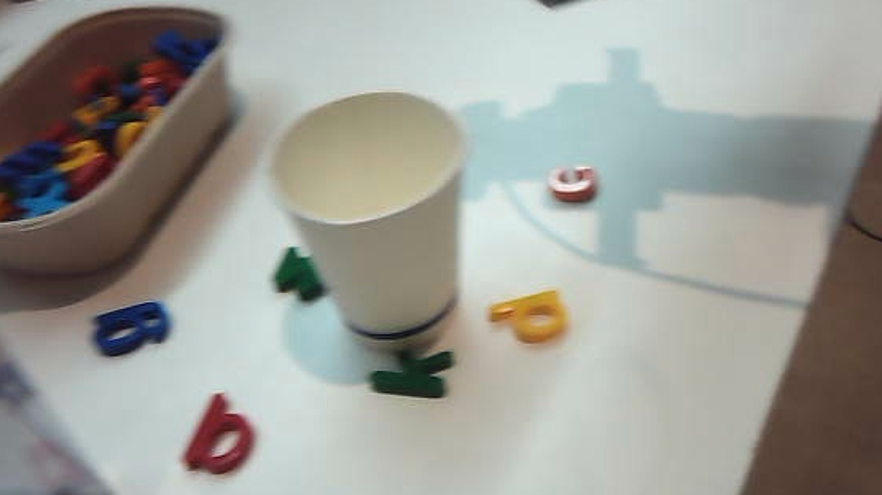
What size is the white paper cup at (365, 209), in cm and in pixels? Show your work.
Actual span ~ 9.7 cm
Edge pixels: (357, 336), (373, 93)
Apparent span = sqrt((373 - 357)**2 + (336 - 93)**2) = 244 px
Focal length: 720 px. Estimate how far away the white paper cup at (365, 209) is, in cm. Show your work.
Depth = focal length * actual span / apparent span = 720 * 9.7 / 244 = 28.6 cm
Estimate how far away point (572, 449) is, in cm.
27.2
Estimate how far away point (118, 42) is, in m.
0.428
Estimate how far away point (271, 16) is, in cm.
50.5
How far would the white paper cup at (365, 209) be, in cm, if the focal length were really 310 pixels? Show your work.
Depth = focal length * actual span / apparent span = 310 * 9.7 / 244 = 12.3 cm
